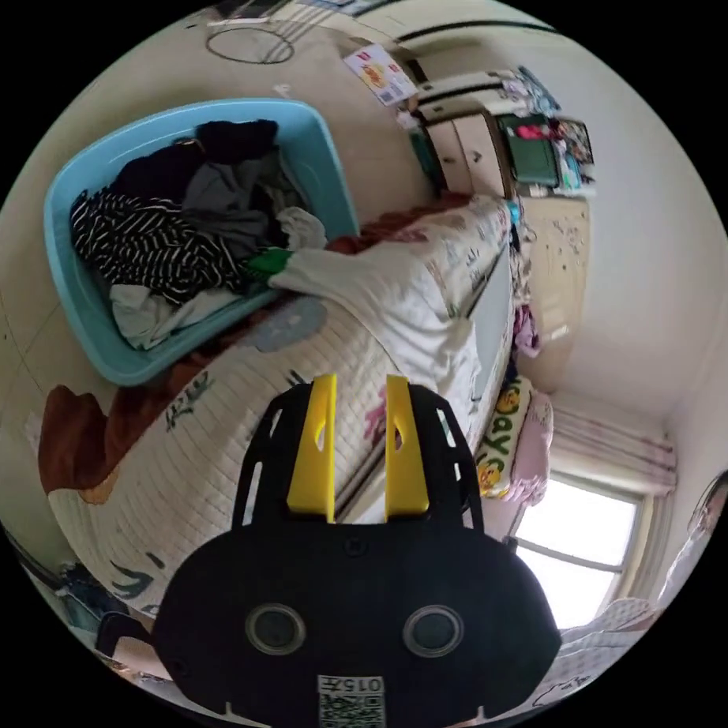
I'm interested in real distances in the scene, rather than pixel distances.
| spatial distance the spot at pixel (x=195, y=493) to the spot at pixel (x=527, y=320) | 232.1 cm. |
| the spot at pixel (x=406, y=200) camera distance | 104.8 cm. |
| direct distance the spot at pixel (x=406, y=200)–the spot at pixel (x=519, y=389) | 174.5 cm. |
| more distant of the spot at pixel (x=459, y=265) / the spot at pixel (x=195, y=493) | The spot at pixel (x=459, y=265). |
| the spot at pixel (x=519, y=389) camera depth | 169.4 cm. |
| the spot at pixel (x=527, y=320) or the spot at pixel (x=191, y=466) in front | The spot at pixel (x=191, y=466). |
